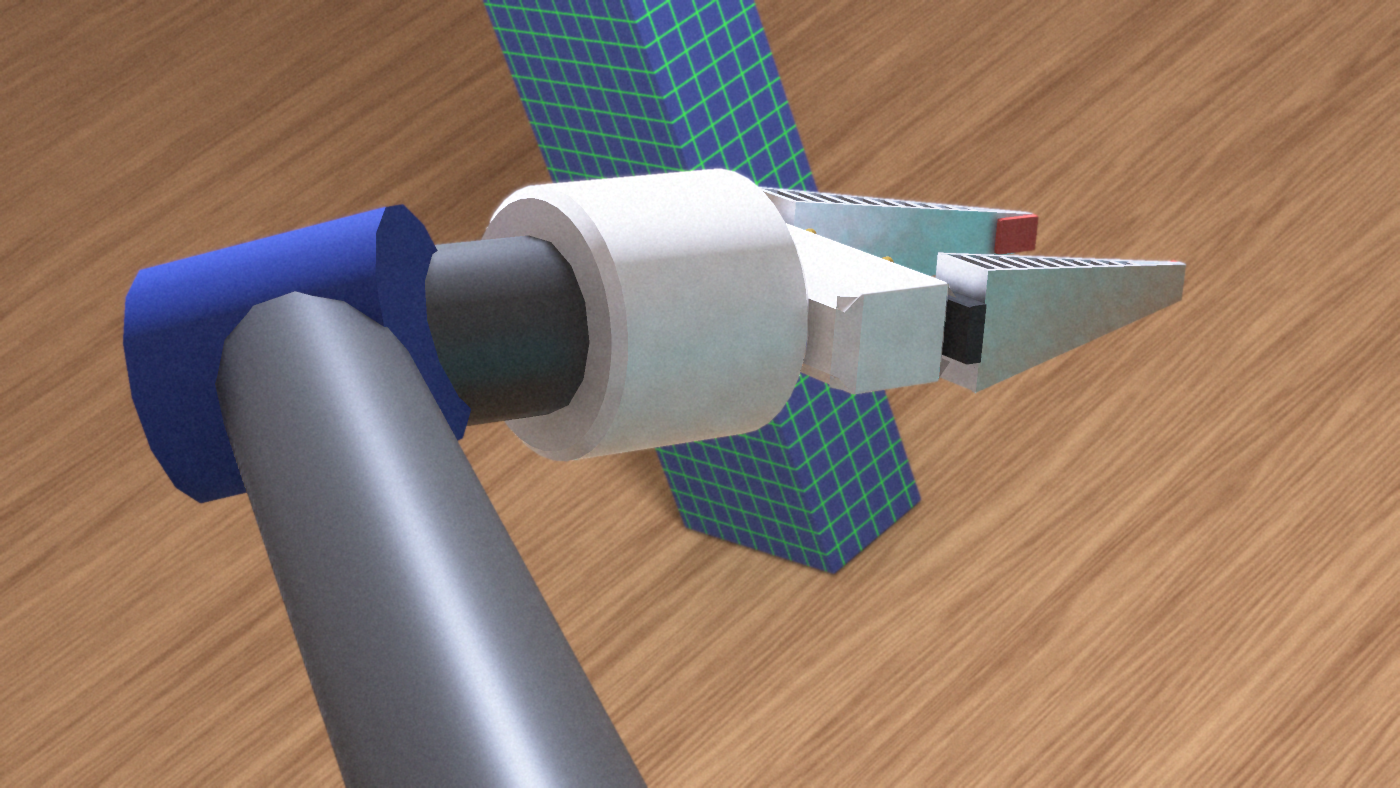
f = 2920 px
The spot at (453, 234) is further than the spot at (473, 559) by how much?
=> Approximately 2.60 meters.
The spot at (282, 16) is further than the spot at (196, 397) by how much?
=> Approximately 3.24 meters.
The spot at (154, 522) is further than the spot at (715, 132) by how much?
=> Approximately 0.62 meters.
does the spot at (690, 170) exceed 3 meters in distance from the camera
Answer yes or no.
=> No.
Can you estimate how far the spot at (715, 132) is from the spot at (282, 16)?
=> Approximately 1.89 meters.
